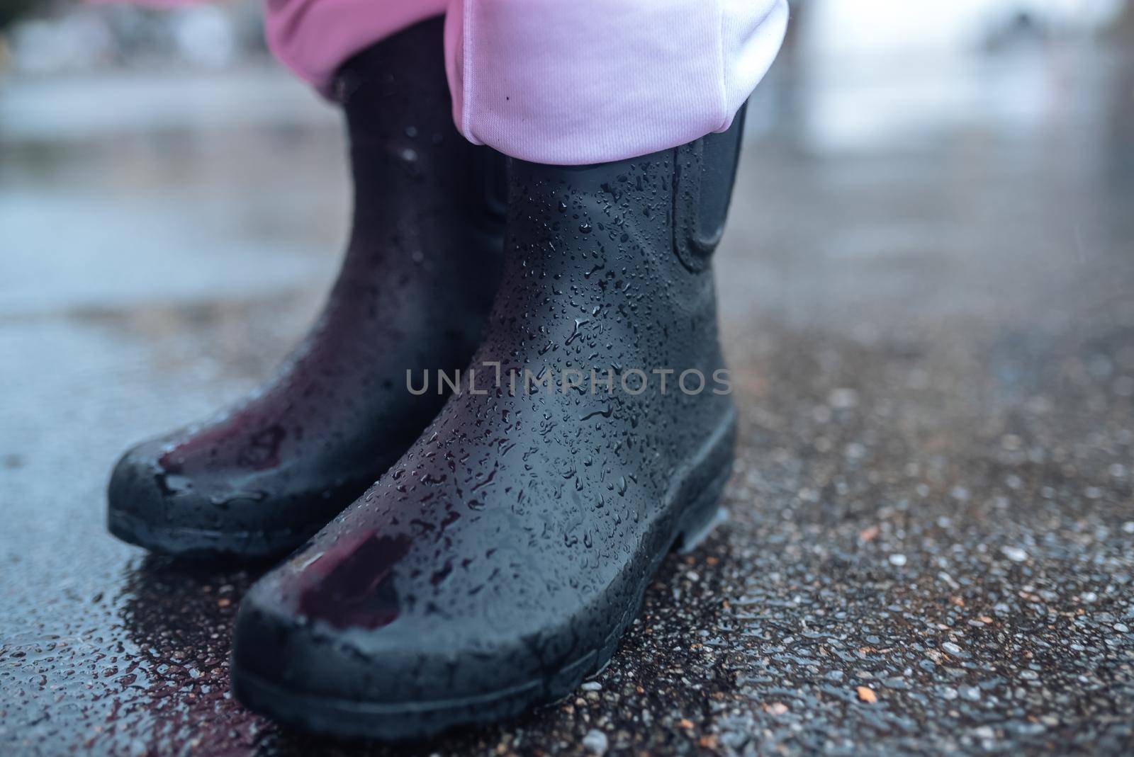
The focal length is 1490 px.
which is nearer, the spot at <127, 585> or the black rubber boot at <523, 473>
The black rubber boot at <523, 473>.

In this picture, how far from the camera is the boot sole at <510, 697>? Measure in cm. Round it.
49 centimetres.

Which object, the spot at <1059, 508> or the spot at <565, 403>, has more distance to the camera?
The spot at <1059, 508>.

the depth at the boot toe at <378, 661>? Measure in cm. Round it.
47 centimetres.

